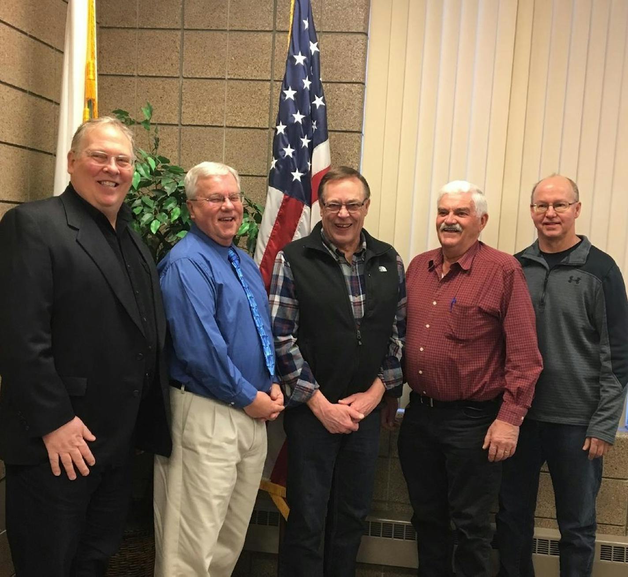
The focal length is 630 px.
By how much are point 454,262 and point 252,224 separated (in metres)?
0.83

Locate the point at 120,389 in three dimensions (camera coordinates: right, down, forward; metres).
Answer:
(-0.55, 0.28, 1.78)

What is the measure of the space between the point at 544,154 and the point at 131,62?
194cm

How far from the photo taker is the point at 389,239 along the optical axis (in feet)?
9.75

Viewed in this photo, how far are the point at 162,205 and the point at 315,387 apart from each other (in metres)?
0.90

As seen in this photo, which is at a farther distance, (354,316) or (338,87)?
(338,87)

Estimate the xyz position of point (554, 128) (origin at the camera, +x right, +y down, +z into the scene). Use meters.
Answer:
(1.09, -0.72, 2.85)

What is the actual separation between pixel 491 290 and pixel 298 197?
85 cm

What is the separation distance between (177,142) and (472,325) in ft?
5.27

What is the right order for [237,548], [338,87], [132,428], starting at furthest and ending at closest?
[338,87]
[237,548]
[132,428]

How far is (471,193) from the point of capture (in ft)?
7.57

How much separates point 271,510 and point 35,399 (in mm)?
1514

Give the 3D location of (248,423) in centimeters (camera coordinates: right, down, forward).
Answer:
(-21, 44, 208)

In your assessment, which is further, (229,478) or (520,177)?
(520,177)

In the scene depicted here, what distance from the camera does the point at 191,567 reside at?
203 centimetres

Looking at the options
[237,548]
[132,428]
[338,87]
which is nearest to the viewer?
[132,428]

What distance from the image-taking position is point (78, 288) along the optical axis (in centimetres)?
167

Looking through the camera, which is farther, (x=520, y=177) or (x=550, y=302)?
(x=520, y=177)

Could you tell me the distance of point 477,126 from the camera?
2881 millimetres

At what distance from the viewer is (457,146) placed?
2.90 m

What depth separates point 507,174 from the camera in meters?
2.89

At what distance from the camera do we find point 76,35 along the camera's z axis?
87.4 inches

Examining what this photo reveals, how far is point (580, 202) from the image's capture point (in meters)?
2.76
